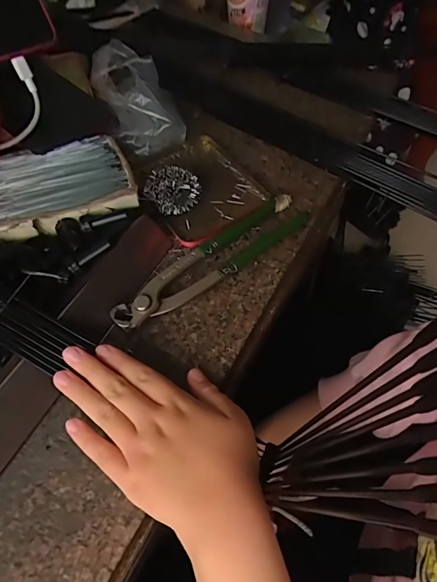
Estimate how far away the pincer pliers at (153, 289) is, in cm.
35.2
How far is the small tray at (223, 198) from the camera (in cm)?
39.8
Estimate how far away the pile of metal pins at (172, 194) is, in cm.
38.1
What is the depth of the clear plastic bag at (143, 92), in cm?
41.1
